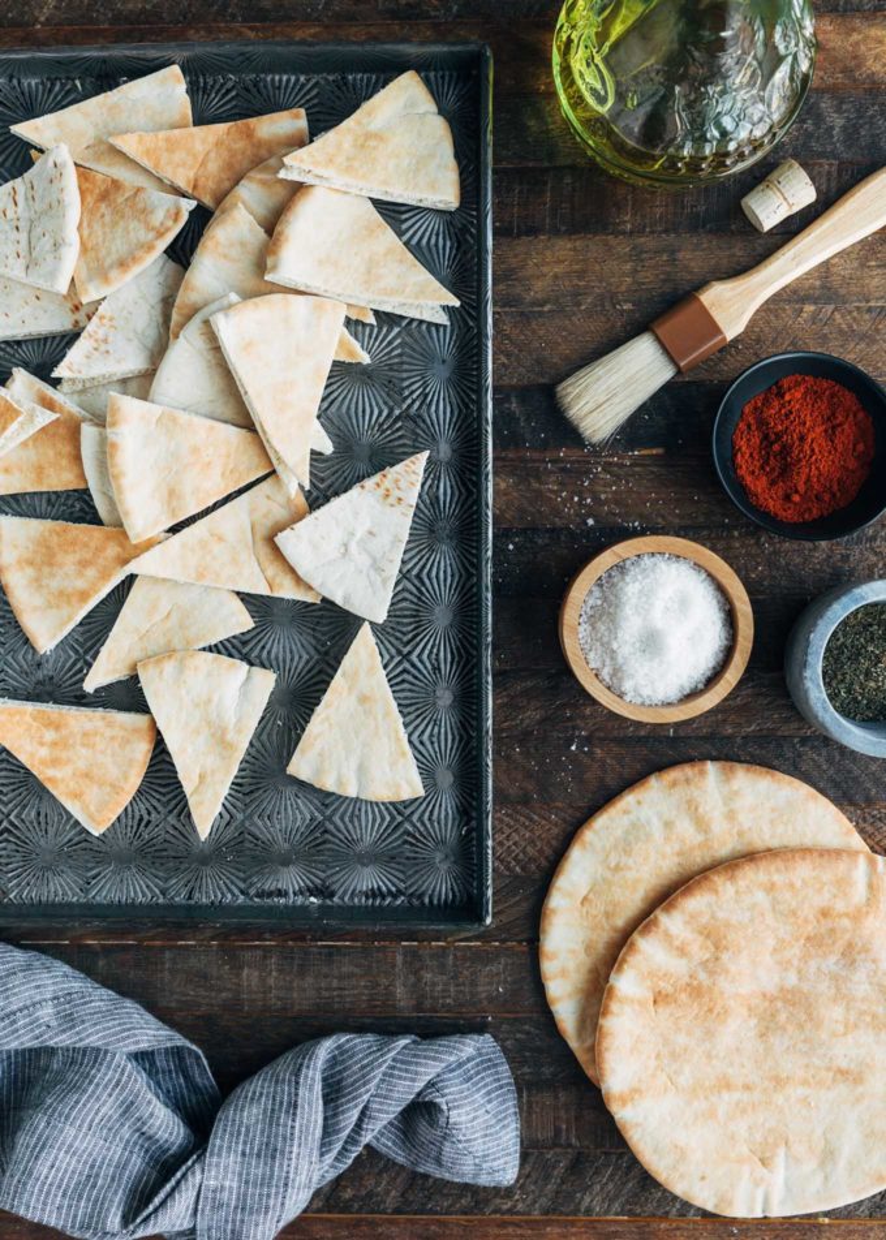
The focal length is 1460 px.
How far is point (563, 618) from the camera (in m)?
0.702
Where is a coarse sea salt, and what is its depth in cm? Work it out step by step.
Pixel: (656, 628)
Edge pixels: (589, 666), (721, 590)
Apparent size = sqrt((721 - 589)^2 + (666 - 590)^2) = 152 px
True size ≈ 7.3 cm
Depth = focal length * true size / apparent size = 1460 * 7.3 / 152 = 70.1 cm
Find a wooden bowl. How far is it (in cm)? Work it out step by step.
Pixel: (712, 685)
Edge pixels: (563, 599), (749, 655)
Apparent size = sqrt((749 - 563)^2 + (655 - 599)^2) = 194 px
True size ≈ 9.4 cm
Depth = focal length * true size / apparent size = 1460 * 9.4 / 194 = 70.7 cm
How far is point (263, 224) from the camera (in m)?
0.680
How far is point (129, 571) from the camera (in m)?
0.676
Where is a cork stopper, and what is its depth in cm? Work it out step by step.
Pixel: (778, 196)
Edge pixels: (749, 219), (805, 173)
Apparent size = sqrt((805 - 749)^2 + (219 - 173)^2) = 72 px
True size ≈ 3.5 cm
Depth = focal length * true size / apparent size = 1460 * 3.5 / 72 = 71.0 cm
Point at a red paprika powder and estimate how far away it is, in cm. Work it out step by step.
Pixel: (803, 448)
Edge pixels: (765, 511), (841, 384)
Apparent size = sqrt((841 - 765)^2 + (511 - 384)^2) = 148 px
True size ≈ 7.0 cm
Depth = focal length * true size / apparent size = 1460 * 7.0 / 148 = 69.1 cm
